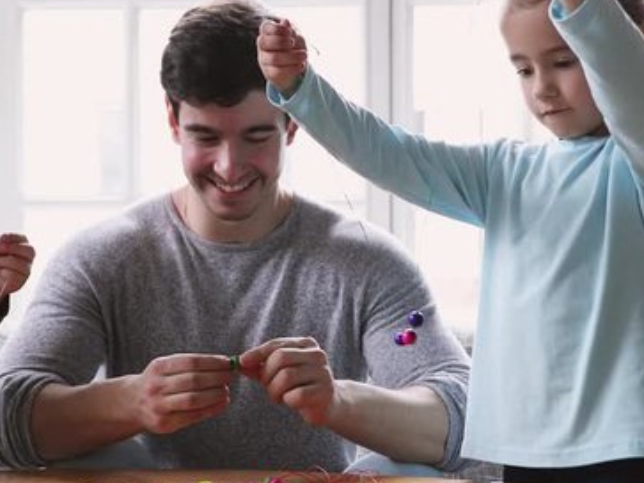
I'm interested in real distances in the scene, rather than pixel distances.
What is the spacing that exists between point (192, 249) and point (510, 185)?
2.04 feet

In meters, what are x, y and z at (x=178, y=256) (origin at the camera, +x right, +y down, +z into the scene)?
(-0.20, 0.02, 2.28)

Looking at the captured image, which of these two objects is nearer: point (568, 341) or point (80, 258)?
point (568, 341)

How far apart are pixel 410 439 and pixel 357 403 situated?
11 cm

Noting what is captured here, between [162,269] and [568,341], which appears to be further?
[162,269]

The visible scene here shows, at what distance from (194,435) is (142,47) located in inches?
51.3

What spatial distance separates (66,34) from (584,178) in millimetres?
1879

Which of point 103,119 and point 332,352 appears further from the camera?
point 103,119

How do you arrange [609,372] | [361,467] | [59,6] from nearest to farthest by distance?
[609,372], [361,467], [59,6]

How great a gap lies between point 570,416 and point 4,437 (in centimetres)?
75

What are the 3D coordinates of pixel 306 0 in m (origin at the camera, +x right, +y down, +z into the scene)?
(-0.03, -0.50, 3.30)

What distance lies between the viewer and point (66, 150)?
11.1ft

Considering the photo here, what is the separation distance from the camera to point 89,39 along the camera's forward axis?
338 cm

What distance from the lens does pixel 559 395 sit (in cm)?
171

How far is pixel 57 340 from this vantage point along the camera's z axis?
214 centimetres

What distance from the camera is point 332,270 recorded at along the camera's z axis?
2.27 m

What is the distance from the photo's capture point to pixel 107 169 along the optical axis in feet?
11.1

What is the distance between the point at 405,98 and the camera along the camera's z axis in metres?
3.30

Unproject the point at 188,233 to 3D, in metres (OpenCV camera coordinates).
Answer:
(-0.19, -0.01, 2.29)

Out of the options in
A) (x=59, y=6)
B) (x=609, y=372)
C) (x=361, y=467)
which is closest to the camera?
(x=609, y=372)

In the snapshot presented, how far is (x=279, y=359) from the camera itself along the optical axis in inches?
70.6

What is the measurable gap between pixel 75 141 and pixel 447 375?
149 centimetres

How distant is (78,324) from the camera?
2.18 m
